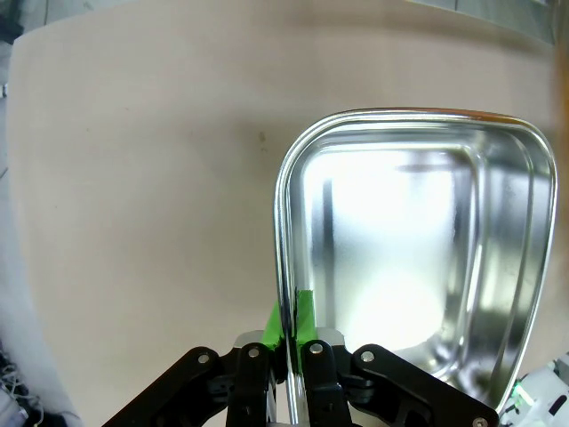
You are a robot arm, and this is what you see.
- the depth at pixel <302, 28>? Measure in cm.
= 29.1
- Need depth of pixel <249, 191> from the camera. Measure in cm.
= 32.3
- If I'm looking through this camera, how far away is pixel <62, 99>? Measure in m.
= 0.270
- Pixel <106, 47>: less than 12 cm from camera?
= No
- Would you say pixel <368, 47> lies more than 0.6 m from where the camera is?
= No
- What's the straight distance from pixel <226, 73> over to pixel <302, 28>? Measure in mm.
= 94
